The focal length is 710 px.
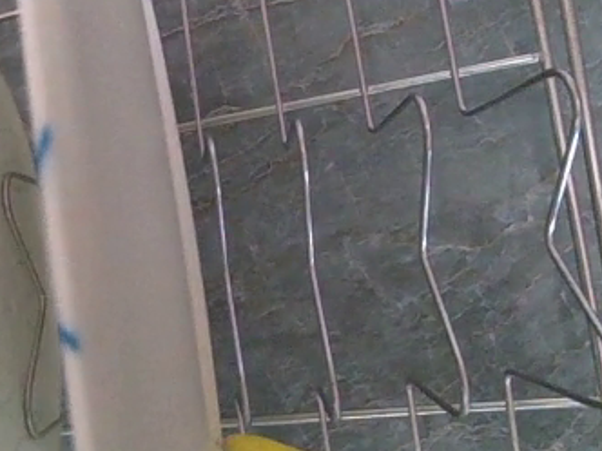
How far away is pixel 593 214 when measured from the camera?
9.91 inches

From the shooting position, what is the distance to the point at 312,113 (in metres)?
0.275

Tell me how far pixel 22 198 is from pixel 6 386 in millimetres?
64

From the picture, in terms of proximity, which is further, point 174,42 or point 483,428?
point 174,42

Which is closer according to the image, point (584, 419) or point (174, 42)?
point (584, 419)

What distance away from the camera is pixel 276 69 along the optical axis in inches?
10.93

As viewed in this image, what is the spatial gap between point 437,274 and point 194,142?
0.350 ft

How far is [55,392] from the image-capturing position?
8.76 inches

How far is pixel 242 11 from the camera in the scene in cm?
28.1

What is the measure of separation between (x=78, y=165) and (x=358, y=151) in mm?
231

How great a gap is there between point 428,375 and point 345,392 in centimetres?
3.1

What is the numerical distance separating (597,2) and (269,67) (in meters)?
0.116

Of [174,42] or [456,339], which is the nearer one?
[456,339]

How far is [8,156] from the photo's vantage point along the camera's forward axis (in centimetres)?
20.0

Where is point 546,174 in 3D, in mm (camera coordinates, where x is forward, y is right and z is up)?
(259, 84, 18)

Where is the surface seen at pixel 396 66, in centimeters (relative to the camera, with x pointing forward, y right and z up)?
(26.9, 3.5, 5.9)

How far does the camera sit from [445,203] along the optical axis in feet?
0.871

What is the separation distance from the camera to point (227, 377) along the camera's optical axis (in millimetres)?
281

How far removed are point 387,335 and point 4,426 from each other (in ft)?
0.476

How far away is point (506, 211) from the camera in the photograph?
0.262 metres

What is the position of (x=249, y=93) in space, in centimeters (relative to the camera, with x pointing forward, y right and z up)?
(28.0, -2.1, 5.3)
